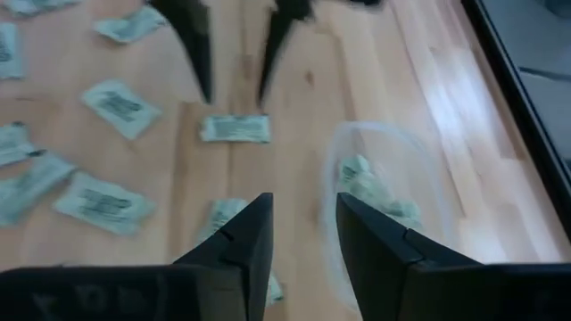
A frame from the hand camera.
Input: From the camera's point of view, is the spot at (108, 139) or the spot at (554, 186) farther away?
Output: The spot at (554, 186) is deeper.
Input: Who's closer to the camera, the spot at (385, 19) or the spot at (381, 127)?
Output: It looks like the spot at (381, 127) is nearer.
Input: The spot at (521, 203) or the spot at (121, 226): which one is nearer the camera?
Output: Should be the spot at (121, 226).
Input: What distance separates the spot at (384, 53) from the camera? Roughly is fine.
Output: Its depth is about 36 centimeters.
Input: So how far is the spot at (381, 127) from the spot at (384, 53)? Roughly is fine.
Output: About 11 centimeters, straight-line.
